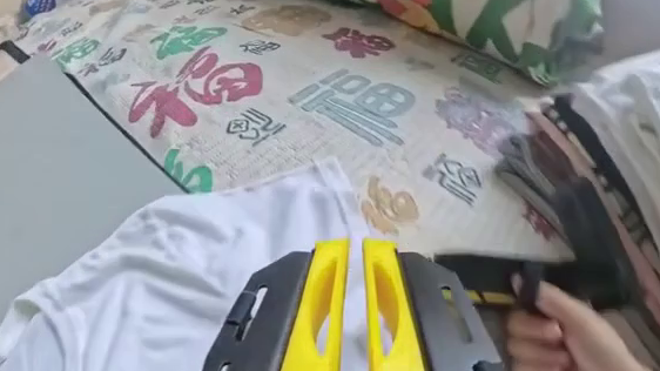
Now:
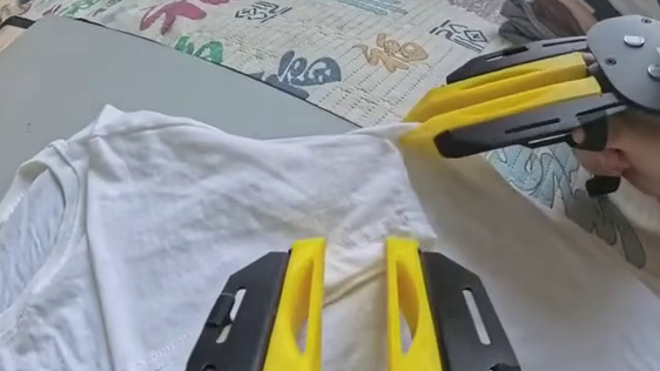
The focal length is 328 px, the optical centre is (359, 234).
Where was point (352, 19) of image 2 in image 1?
[346, 151]
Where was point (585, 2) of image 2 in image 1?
[586, 153]
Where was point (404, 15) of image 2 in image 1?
[399, 147]
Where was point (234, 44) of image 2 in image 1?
[224, 174]
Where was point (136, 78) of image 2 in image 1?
[124, 204]
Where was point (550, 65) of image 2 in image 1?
moved
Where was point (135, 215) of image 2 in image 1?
out of view
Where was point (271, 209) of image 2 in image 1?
out of view
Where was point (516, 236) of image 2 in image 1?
out of view
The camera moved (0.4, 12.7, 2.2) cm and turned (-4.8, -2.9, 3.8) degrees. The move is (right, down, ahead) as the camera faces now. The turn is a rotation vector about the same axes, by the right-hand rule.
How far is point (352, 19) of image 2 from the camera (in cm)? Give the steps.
Match in image 1: (346, 151)
Lens distortion: too large to triangulate
Depth ≈ 34.1 cm
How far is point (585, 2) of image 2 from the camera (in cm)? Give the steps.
Match in image 1: (586, 153)
Lens distortion: too large to triangulate
Depth ≈ 25.7 cm
